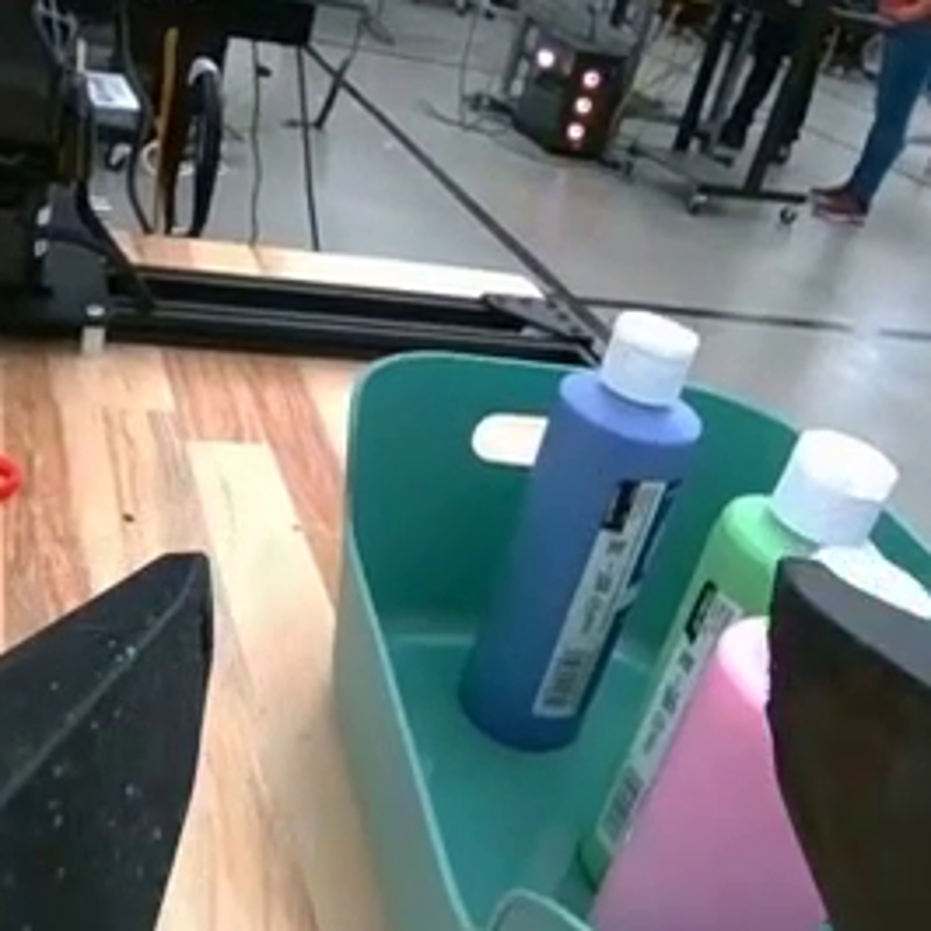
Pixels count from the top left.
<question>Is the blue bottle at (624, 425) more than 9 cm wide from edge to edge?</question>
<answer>no</answer>
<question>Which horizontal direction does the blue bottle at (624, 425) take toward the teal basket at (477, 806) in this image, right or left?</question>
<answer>left</answer>
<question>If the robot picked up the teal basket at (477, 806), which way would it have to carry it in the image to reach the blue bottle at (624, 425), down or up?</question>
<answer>up</answer>
